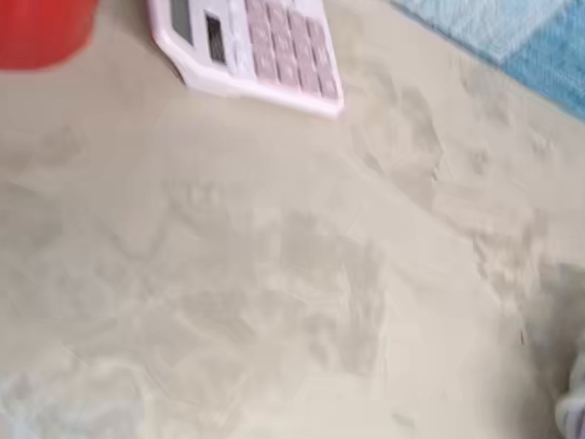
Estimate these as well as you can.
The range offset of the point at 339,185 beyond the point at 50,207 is 91 millimetres.
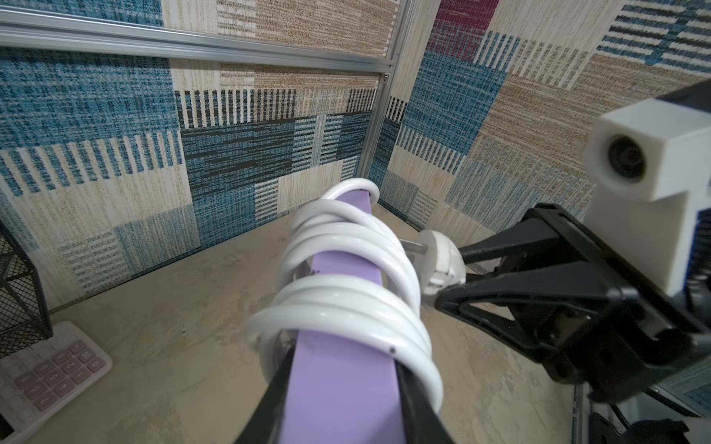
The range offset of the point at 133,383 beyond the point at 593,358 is 210 millimetres.
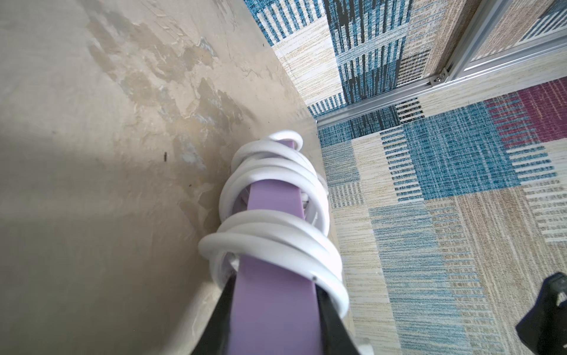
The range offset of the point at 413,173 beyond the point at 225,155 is 406 millimetres.
